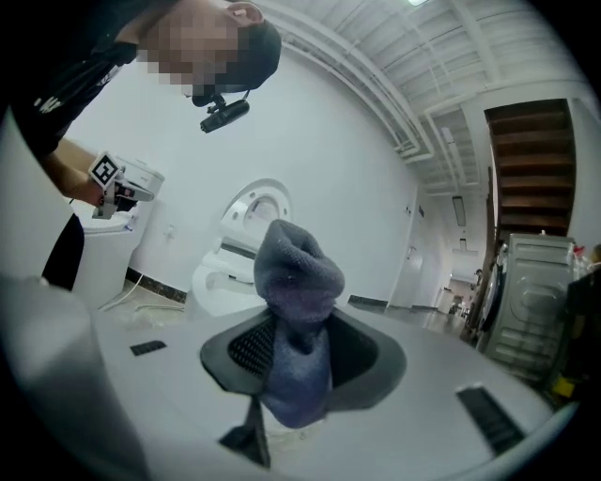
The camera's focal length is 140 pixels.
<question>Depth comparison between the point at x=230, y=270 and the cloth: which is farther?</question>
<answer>The point at x=230, y=270.</answer>
